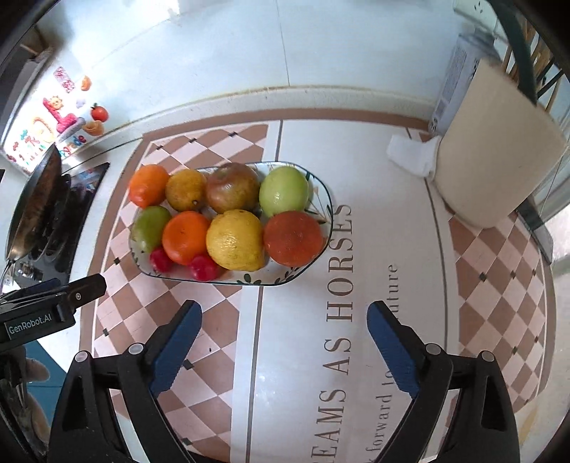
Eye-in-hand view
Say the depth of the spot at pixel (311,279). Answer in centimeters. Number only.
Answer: 24.2
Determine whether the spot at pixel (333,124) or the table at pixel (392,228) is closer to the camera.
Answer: table at pixel (392,228)
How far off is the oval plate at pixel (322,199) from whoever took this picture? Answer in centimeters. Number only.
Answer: 24.9
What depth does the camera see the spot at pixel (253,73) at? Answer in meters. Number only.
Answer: 0.294
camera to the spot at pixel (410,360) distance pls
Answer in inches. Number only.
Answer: 2.6
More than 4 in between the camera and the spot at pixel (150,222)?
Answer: yes
